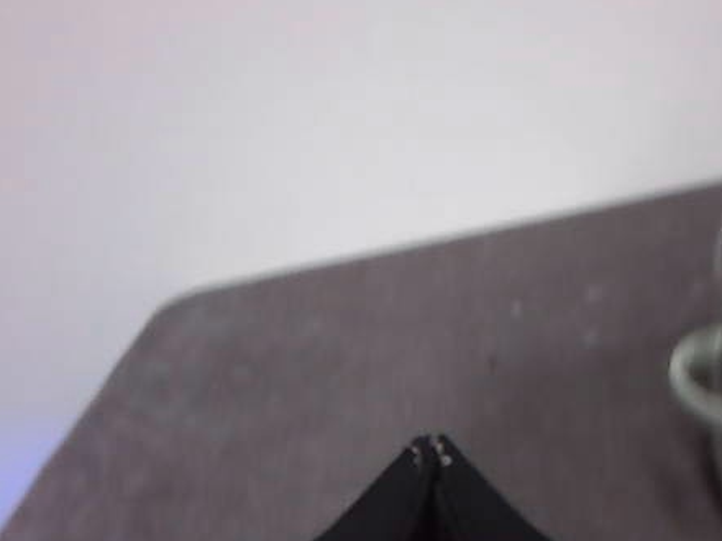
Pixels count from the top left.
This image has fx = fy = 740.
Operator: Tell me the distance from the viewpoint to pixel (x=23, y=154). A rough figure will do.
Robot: Depth: 0.80 metres.
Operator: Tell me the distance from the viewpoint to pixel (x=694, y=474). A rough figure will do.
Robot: Depth: 0.39 metres.
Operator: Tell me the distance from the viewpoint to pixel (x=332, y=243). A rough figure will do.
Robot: Depth: 0.83 metres.
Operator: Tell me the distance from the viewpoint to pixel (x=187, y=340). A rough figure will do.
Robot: Depth: 0.74 metres.
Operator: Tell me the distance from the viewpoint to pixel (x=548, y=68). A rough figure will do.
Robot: Depth: 0.75 metres.
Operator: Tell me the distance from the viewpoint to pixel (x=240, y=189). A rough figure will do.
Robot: Depth: 0.81 metres.
